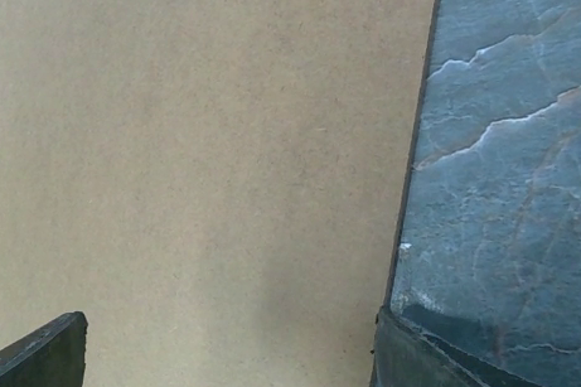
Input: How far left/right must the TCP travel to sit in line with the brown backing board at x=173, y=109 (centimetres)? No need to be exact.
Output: 2 left
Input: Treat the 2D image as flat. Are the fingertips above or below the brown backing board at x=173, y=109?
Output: below
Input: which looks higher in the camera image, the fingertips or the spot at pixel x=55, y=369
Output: the fingertips
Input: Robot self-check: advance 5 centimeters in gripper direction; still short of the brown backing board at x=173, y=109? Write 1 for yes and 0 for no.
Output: 1
